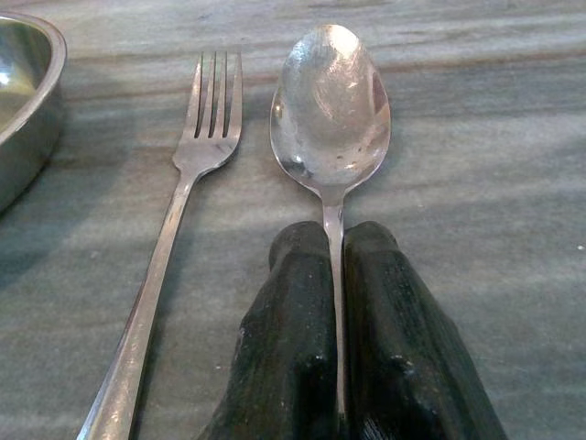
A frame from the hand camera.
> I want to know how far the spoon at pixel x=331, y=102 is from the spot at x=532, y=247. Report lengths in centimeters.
7.3
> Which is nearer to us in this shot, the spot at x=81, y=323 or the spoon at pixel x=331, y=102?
spot at x=81, y=323
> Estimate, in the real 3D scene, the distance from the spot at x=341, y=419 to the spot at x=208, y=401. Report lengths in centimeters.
3.0
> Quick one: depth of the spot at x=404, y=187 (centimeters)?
11.5
